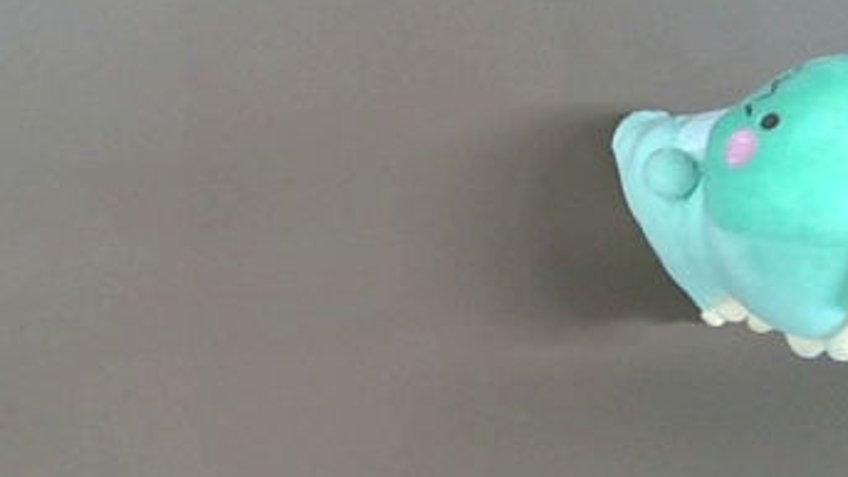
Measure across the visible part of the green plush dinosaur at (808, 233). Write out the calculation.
Actual size: about 12.7 cm
Edges: (764, 84), (846, 359)
Apparent size = sqrt((846 - 764)^2 + (359 - 84)^2) = 287 px
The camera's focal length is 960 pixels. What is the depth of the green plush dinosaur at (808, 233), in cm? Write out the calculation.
Distance from the camera = focal length * actual size / apparent size = 960 * 12.7 / 287 = 42.5 cm
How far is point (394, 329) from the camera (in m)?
0.592
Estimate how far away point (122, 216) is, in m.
0.582
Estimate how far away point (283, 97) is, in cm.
56.7
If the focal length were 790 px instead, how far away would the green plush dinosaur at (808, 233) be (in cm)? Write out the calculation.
Distance from the camera = focal length * actual size / apparent size = 790 * 12.7 / 287 = 35.0 cm
